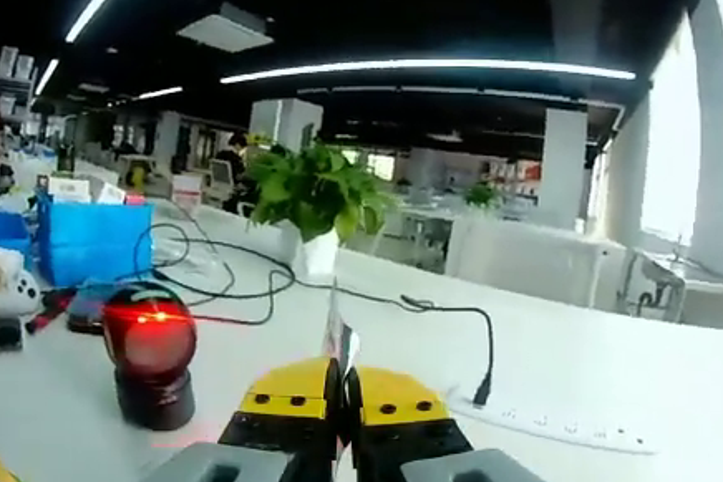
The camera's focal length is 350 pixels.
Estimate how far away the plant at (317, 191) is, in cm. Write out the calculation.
True size: about 27.6 cm
Opposite edges: (259, 191), (380, 191)
Size in pixels = 380 - 259 = 121 px
Depth = focal length * true size / size in pixels = 350 * 27.6 / 121 = 79.8 cm
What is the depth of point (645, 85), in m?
2.983
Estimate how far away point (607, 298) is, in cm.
213.0
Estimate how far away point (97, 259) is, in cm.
48.3
